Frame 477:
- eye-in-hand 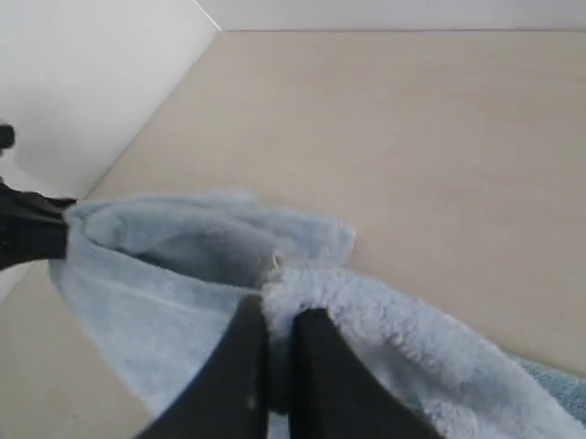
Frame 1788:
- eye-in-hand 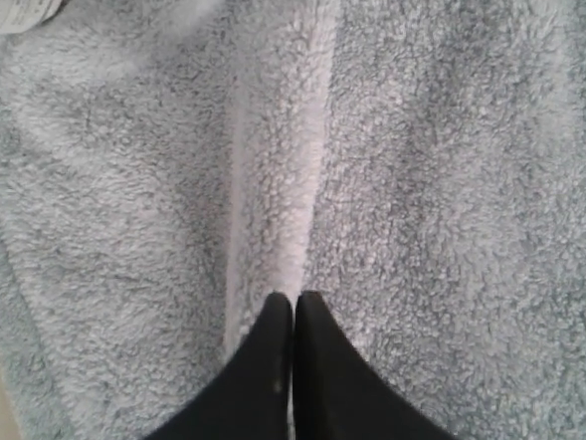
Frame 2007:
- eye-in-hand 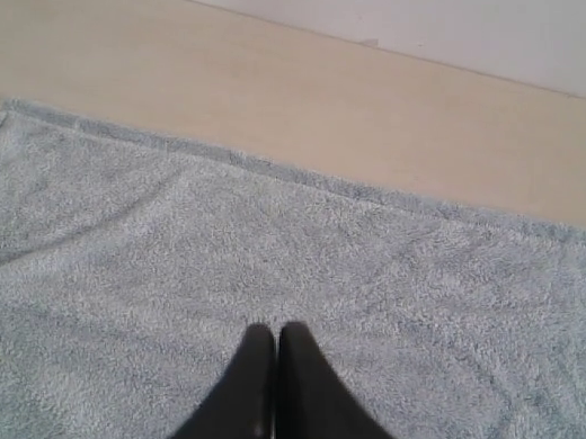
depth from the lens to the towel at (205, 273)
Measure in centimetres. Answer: Approx. 46.9 centimetres
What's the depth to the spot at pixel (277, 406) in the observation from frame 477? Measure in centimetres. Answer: Approx. 10.1 centimetres
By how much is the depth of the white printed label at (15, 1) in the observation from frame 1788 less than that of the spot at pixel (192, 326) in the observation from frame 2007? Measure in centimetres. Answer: 25.8 centimetres
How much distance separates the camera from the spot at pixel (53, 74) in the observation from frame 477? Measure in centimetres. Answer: Approx. 85.5 centimetres
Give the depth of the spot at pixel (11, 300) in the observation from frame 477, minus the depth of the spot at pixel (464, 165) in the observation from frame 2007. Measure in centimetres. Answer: 37.3 centimetres
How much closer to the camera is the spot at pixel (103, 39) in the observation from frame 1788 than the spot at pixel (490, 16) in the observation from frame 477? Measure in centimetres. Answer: 38.2 centimetres
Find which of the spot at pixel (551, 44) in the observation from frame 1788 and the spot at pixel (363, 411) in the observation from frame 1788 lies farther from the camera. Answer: The spot at pixel (551, 44) in the observation from frame 1788
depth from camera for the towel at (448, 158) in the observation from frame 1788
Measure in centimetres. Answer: Approx. 16.0 centimetres
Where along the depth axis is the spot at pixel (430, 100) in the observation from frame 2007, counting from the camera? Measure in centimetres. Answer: Approx. 59.9 centimetres
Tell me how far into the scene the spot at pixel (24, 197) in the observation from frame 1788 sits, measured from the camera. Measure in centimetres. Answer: Approx. 17.8 centimetres
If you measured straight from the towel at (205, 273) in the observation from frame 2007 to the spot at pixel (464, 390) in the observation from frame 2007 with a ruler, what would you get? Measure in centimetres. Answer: Approx. 22.1 centimetres
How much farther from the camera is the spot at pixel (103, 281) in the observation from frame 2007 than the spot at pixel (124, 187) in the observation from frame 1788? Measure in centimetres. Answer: 29.1 centimetres
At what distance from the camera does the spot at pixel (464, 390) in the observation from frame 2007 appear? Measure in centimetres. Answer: Approx. 41.1 centimetres
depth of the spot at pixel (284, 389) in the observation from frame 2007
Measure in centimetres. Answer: Approx. 9.4 centimetres
